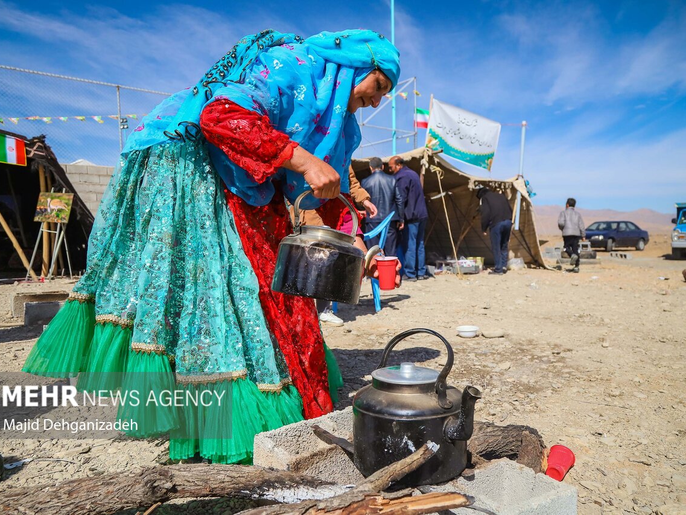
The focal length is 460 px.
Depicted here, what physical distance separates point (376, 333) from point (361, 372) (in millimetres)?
1259

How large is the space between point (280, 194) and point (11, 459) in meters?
1.60

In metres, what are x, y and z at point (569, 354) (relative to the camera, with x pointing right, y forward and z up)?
(1.81, 3.66, -0.77)

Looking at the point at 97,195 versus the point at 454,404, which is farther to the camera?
the point at 97,195

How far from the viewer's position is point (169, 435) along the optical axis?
213 centimetres

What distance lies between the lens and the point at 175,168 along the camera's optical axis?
1947 mm

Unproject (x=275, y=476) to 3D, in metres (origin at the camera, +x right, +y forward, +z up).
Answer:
(-0.21, 1.41, -0.67)

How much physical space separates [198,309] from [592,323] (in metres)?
4.47

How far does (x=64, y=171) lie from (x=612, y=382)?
9077mm

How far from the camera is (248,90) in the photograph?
1.78 meters

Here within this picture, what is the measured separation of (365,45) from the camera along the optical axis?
1.99 m

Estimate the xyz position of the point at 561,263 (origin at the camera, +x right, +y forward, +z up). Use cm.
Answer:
(607, 1271, -17)

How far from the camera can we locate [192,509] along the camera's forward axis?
1.65 m

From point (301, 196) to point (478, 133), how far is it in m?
9.60

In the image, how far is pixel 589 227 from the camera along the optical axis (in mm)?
20004

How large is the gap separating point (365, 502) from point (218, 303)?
3.28 feet

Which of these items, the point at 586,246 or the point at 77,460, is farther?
the point at 586,246

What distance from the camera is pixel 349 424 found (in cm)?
198

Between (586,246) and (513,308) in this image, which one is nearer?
(513,308)

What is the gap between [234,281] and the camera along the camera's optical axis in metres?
1.95

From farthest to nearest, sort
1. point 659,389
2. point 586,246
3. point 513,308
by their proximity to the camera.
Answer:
point 586,246
point 513,308
point 659,389

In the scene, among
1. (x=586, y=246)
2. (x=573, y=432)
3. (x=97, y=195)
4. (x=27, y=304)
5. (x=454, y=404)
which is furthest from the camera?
(x=586, y=246)

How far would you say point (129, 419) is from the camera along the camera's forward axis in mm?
1740
